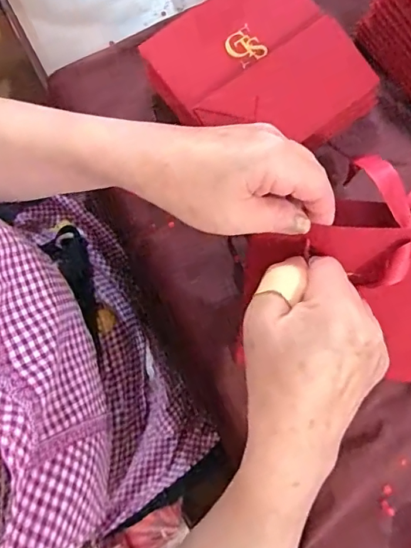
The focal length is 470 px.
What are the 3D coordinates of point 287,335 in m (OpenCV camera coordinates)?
(0.044, 0.029, 0.257)

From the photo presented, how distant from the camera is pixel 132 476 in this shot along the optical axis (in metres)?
0.513

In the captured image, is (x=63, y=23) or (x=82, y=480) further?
(x=63, y=23)

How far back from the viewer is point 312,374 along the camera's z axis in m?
0.255

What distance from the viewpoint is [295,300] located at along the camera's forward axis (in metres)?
0.266

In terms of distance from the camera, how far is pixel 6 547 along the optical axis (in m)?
0.242

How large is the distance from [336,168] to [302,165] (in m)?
0.154

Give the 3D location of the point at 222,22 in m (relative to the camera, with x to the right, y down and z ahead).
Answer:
(0.014, -0.204, 0.343)

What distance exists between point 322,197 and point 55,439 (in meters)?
0.204

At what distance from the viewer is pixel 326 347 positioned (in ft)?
0.836

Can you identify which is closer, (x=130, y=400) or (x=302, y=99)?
(x=302, y=99)

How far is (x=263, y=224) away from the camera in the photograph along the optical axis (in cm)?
26.4

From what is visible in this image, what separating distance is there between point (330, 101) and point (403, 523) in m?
0.313

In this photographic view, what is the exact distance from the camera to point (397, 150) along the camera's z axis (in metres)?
0.383

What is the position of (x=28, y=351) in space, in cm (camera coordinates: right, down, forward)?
(-9.9, 3.9, 27.8)

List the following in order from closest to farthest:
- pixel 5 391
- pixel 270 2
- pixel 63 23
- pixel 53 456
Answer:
pixel 5 391
pixel 53 456
pixel 270 2
pixel 63 23

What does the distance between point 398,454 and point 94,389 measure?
22.8 centimetres

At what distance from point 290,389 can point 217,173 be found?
0.119 m

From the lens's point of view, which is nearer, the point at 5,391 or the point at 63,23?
the point at 5,391

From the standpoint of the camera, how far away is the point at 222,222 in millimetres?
257

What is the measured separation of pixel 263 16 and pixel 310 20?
0.038 m

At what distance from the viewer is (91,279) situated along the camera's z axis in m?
0.460

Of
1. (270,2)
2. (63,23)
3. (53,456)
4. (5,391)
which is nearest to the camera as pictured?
(5,391)
